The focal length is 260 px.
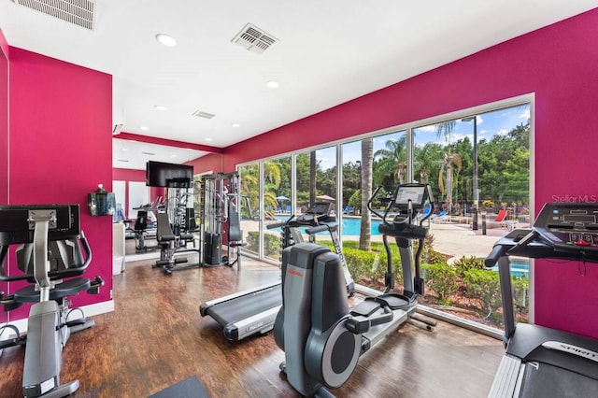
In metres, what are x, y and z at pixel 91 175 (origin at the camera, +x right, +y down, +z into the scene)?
(-2.51, -0.29, 3.08)

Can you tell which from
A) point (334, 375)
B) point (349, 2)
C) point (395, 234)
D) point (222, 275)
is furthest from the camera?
point (222, 275)

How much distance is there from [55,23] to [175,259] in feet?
14.5

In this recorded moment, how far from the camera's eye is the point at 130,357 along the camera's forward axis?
2.28 meters

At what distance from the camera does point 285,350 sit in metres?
1.76

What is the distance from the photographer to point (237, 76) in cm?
325

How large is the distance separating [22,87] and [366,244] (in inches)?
185

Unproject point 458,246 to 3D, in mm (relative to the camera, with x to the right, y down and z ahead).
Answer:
(1928, 571, 3090)

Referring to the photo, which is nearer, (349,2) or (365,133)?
(349,2)

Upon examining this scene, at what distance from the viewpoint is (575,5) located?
2049mm

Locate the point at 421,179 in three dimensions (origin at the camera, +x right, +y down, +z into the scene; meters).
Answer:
(1.60, -0.25, 3.33)

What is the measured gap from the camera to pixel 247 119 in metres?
4.89

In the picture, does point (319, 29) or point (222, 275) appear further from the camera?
point (222, 275)

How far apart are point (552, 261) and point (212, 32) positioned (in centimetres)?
375

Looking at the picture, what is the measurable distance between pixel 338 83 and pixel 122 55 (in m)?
2.55

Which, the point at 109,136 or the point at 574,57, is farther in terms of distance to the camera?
the point at 109,136

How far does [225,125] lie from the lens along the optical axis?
5.29 meters

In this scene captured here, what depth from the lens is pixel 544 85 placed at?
2.32 metres

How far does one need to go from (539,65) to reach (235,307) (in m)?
3.93

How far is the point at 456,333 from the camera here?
8.95 ft

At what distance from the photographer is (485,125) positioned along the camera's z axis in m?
2.82

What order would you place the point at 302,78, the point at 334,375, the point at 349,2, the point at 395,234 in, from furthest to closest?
the point at 302,78 > the point at 395,234 > the point at 349,2 > the point at 334,375

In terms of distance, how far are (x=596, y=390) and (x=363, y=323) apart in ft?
4.73
